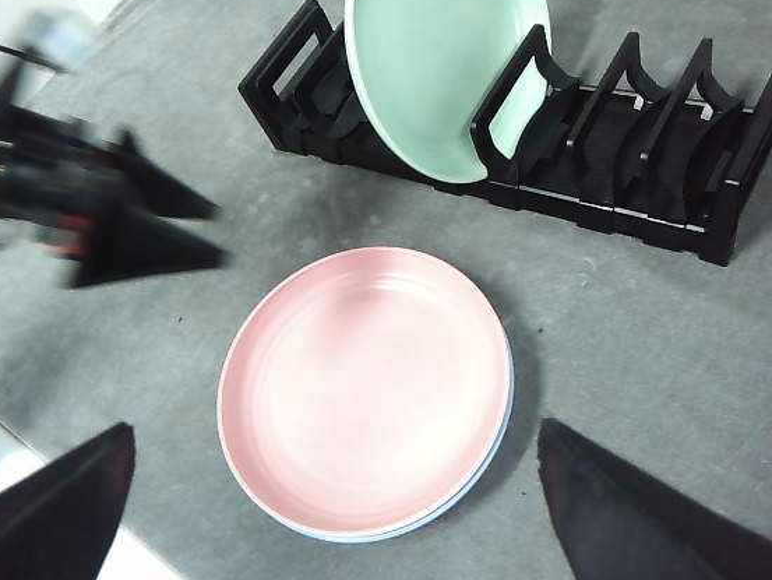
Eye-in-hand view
- The green plate at (434,25), relative to the gripper: left side or right side?
A) left B) right
- B
- From the wrist camera view, how far is the pink plate at (363,404) from the fingertips?
A) 31.0 centimetres B) 9.6 centimetres C) 17.3 centimetres
- A
- What's the hand-relative offset to the black stand at (655,165)?
A) 19.3 centimetres to the left, then 0.4 centimetres up, then 28.1 centimetres forward B) 19.3 centimetres to the right, then 0.4 centimetres up, then 28.1 centimetres forward
- B
